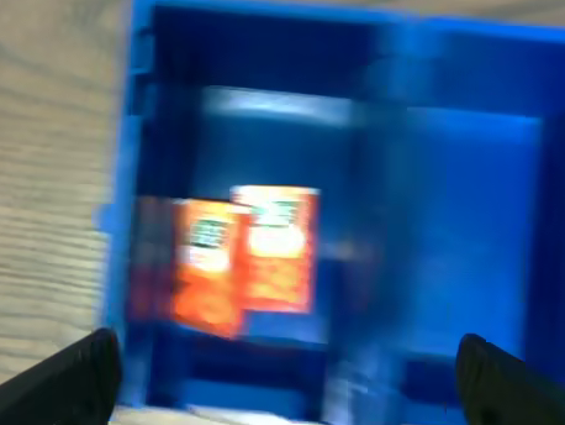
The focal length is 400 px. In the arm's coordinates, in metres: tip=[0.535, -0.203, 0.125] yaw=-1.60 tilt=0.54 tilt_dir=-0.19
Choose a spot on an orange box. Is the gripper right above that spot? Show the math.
Orange box: pixel (281, 235)
Spot straight below the gripper: (275, 299)
Error right in the picture ≈ 0.003 m
Error up in the picture ≈ 0.030 m
Picture right, in the arm's axes = (cos(yaw), sin(yaw)) = (cos(-1.60), sin(-1.60)) = (-0.029, -1.000)
Picture up, in the arm's axes = (-sin(yaw), cos(yaw)) = (1.000, -0.029)
Move = error right × picture right + error up × picture up = 0.003 × (-0.029, -1.000) + 0.030 × (1.000, -0.029) = (0.030, -0.004) m
Target = tip + move = (0.535, -0.203) + (0.030, -0.004) = (0.565, -0.207) m
Distance to move = √(0.030² + (-0.004)²) = 0.030 m
Lined up (within 0.02 m)? 0.030 ≥ 0.02, so no
